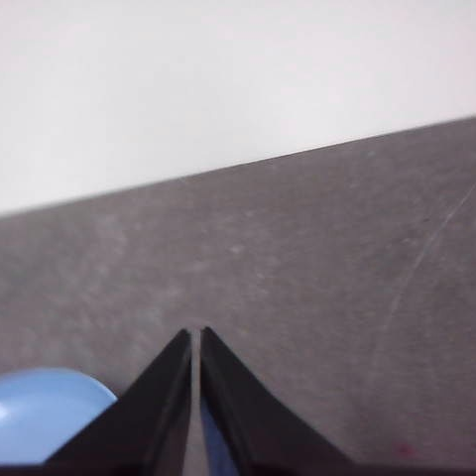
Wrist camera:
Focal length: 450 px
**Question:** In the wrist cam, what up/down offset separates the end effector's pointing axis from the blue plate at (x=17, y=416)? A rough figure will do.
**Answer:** Down 169mm

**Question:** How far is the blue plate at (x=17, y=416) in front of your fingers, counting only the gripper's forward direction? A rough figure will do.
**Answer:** 153mm

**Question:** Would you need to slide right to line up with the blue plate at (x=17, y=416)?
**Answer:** No

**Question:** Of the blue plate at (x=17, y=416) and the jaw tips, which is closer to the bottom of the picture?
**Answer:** The blue plate at (x=17, y=416)

